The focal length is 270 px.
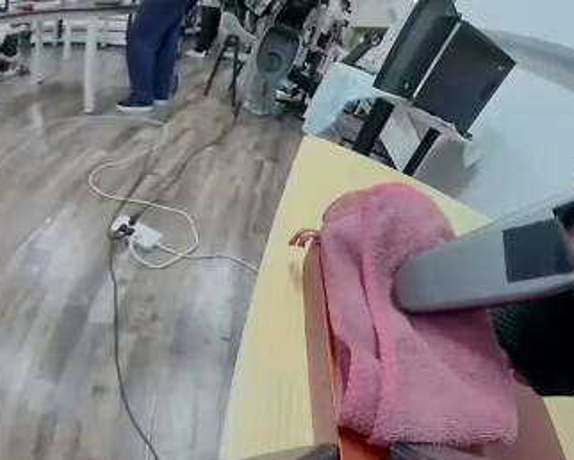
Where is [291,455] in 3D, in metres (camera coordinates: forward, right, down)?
(0.072, -0.003, 0.076)

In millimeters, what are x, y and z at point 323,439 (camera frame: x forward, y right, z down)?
(96, 12, 93)

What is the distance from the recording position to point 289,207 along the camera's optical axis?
26.7cm

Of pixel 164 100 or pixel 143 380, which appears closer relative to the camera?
pixel 143 380

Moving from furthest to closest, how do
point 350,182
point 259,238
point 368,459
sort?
point 259,238 → point 350,182 → point 368,459

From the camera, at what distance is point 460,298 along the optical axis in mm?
83

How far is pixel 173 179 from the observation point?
1552 mm

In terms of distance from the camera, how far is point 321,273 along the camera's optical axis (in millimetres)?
147

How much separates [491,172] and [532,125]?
35.5 cm

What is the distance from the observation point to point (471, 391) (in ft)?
0.24

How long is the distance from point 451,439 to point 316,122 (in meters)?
1.68

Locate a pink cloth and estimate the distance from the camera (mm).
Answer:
(412,323), 99 mm

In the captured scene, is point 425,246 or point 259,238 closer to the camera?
point 425,246

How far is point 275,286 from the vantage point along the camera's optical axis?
184 mm

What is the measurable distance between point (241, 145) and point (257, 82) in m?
0.88

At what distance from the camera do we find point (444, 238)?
116mm

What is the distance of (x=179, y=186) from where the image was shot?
1514 mm

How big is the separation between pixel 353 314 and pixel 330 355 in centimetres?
2.2
